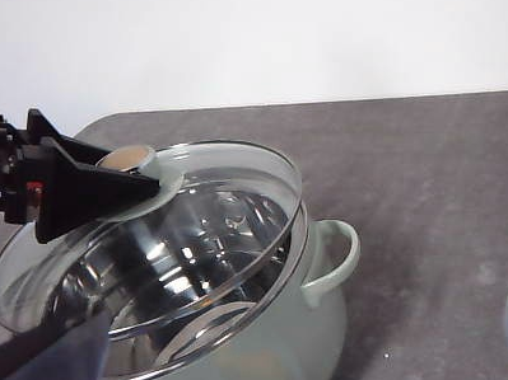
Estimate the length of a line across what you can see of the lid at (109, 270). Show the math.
Actual span ≈ 24.4 cm
Endpoints: (9, 327), (295, 168)
Span in pixels = sqrt((295 - 9)^2 + (327 - 168)^2) = 327 px
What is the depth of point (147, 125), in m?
1.006
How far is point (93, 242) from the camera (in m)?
0.493
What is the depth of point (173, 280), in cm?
52.7
